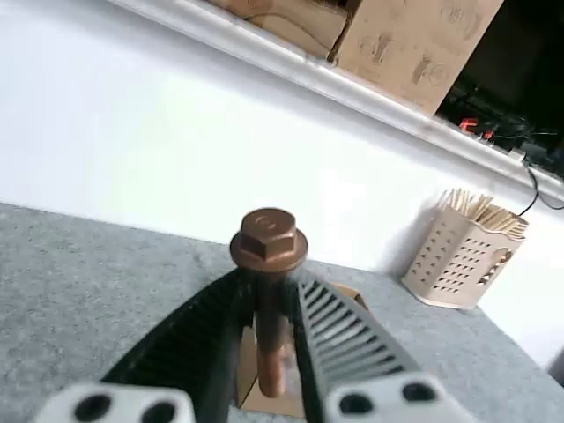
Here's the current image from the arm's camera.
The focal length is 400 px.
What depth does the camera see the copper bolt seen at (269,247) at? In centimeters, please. It's about 10.1 centimeters away.
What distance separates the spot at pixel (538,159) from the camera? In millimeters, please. About 787 millimeters from the camera.
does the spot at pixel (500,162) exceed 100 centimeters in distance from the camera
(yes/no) No.
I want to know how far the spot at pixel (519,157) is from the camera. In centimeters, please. It's about 69.9 centimeters away.
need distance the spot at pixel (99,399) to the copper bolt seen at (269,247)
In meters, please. Best guess: 0.049 meters.
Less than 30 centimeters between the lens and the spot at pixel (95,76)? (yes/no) No.
